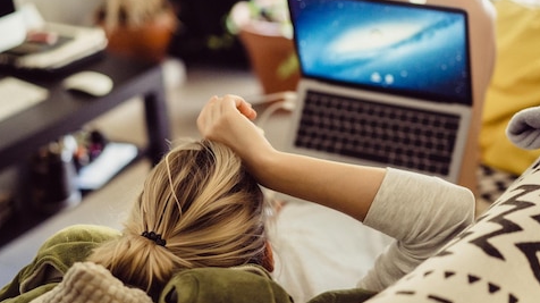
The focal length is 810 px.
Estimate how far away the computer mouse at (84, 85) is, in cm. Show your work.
Opposite edges: (65, 78), (111, 90)
True span ≈ 12.8 cm
Apparent span = √((111 − 65)² + (90 − 78)²) = 48 px
Depth = focal length × true span / apparent span = 810 × 12.8 / 48 = 216.0 cm
